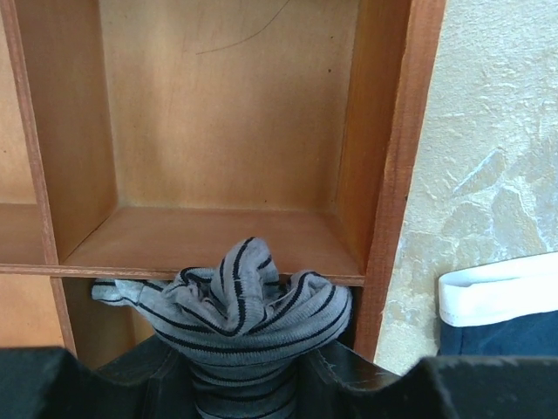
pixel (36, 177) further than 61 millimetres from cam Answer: yes
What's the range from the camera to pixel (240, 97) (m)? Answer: Looking through the camera, pixel (240, 97) is about 0.112 metres away.
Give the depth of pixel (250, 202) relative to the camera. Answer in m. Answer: The distance between the lens and pixel (250, 202) is 0.129 metres.
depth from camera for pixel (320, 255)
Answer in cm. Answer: From the viewpoint of this photo, pixel (320, 255) is 11.4 centimetres away.
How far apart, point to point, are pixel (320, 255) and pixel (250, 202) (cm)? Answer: From pixel (320, 255) to pixel (250, 202) it is 3.1 centimetres.
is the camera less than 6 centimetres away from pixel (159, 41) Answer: no
